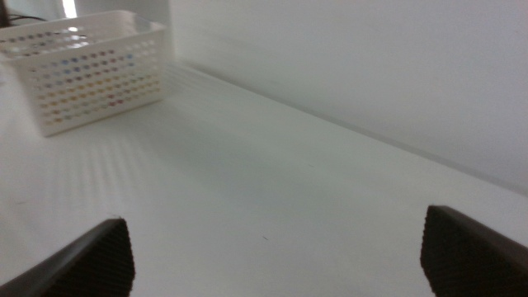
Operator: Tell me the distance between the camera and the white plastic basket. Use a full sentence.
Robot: The z-distance from the camera to the white plastic basket is 24.7 in.
